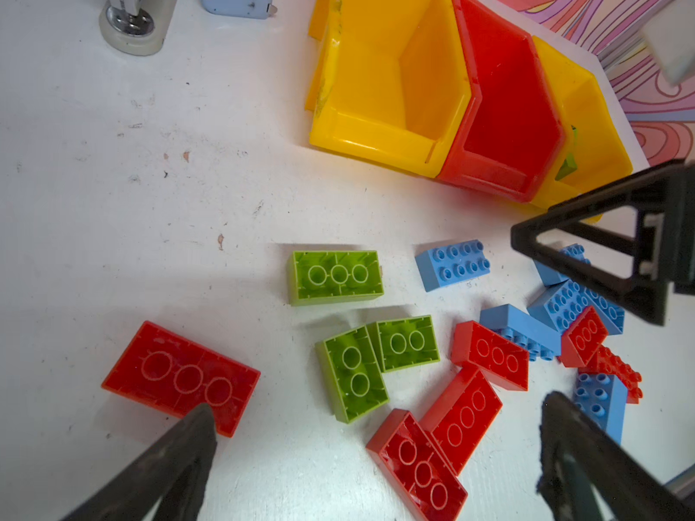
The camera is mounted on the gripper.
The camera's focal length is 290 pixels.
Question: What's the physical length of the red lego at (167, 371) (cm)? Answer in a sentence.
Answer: A ruler laid along the red lego at (167, 371) would read about 6.4 centimeters.

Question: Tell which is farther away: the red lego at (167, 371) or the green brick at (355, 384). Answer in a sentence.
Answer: Between the red lego at (167, 371) and the green brick at (355, 384), the object deeper in the scene is the green brick.

